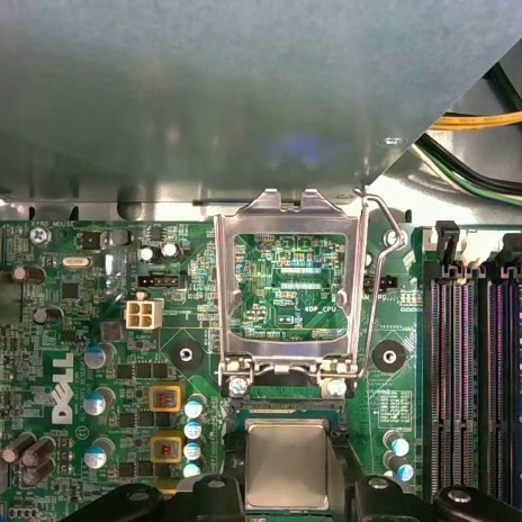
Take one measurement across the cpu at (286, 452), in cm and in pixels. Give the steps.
Physical size ≈ 3.1 cm
Edges: (286, 421), (286, 510)
Size in pixels = 510 − 421 = 89 px
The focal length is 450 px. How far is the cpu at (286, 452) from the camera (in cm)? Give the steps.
Distance from the camera = focal length × physical size / size in pixels = 450 × 3.1 / 89 = 15.7 cm
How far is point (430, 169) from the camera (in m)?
0.174
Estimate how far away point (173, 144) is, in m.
0.104
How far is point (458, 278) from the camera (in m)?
0.160
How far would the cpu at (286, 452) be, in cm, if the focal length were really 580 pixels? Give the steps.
Distance from the camera = focal length × physical size / size in pixels = 580 × 3.1 / 89 = 20.2 cm
